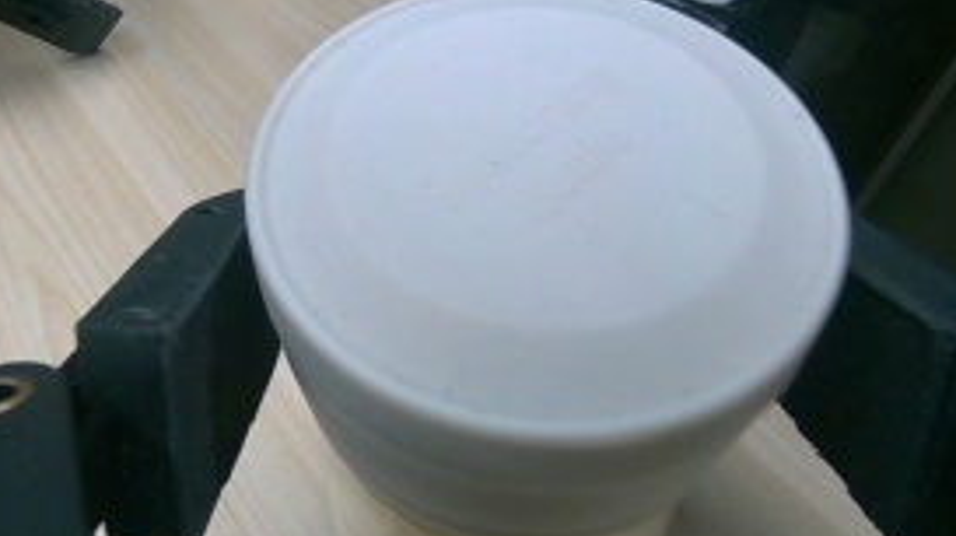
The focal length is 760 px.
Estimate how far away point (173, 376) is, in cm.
6.7
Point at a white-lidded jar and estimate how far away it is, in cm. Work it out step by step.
Position in the image: (544, 260)
Edge pixels: (264, 294), (835, 294)
Size in the image = 835 − 264 = 571 px
Real size ≈ 4.6 cm
Depth = focal length × real size / size in the image = 760 × 4.6 / 571 = 6.1 cm
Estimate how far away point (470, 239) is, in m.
0.063
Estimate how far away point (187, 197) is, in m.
0.232
